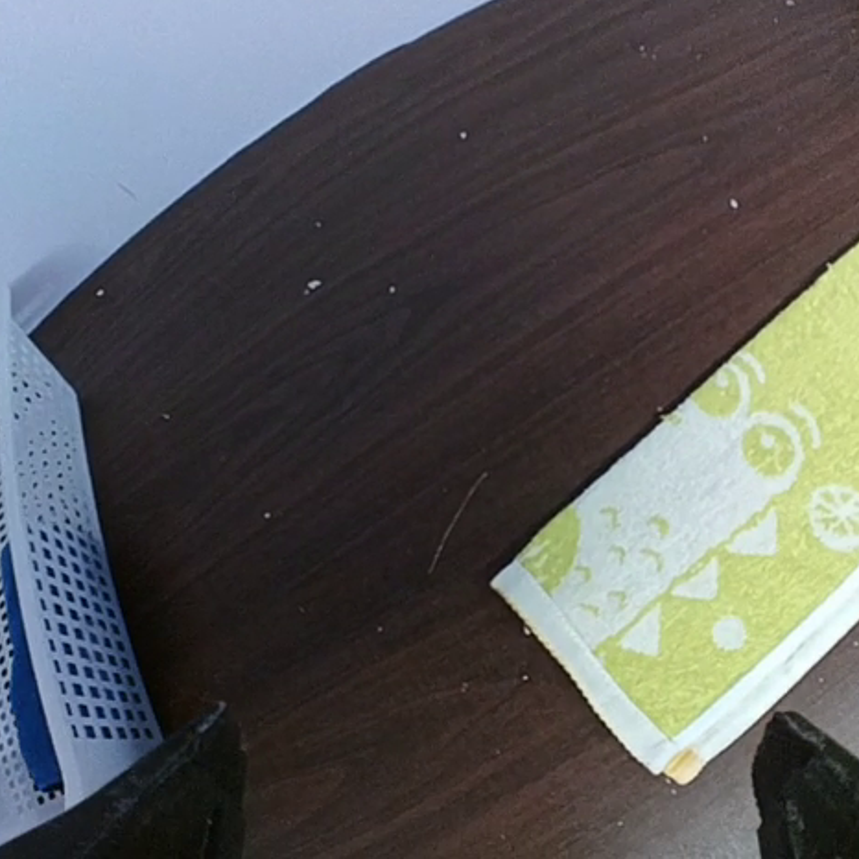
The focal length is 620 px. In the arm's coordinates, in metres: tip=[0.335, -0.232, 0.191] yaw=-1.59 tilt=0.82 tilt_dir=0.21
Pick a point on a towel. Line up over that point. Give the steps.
Towel: at (695, 581)
Where the gripper would land: (591, 700)
Error right in the image ~ 0.047 m
Error up in the image ~ 0.050 m
Image right, in the arm's axes = (cos(yaw), sin(yaw)) = (cos(-1.59), sin(-1.59)) = (-0.019, -1.000)
Image up, in the arm's axes = (-sin(yaw), cos(yaw)) = (1.000, -0.019)
Move = error right * image right + error up * image up = 0.047 * (-0.019, -1.000) + 0.050 * (1.000, -0.019) = (0.049, -0.048) m
Goal = tip + move = (0.335, -0.232) + (0.049, -0.048) = (0.384, -0.280) m
Length of the move = sqrt(0.049**2 + (-0.048)**2) = 0.069 m
Lined up before the move (within 0.02 m)? 0.069 >= 0.02, so no
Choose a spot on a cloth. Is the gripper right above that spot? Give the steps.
Cloth: at (37, 749)
Where the gripper would land: (591, 700)
Error right in the image ~ -0.261 m
Error up in the image ~ -0.051 m
Image right, in the arm's axes = (cos(yaw), sin(yaw)) = (cos(-1.59), sin(-1.59)) = (-0.019, -1.000)
Image up, in the arm's axes = (-sin(yaw), cos(yaw)) = (1.000, -0.019)
Move = error right * image right + error up * image up = -0.261 * (-0.019, -1.000) + (-0.051) * (1.000, -0.019) = (-0.046, 0.262) m
Goal = tip + move = (0.335, -0.232) + (-0.046, 0.262) = (0.289, 0.030) m
Length of the move = sqrt((-0.046)**2 + 0.262**2) = 0.266 m
Lined up (within 0.02 m)? 0.266 >= 0.02, so no
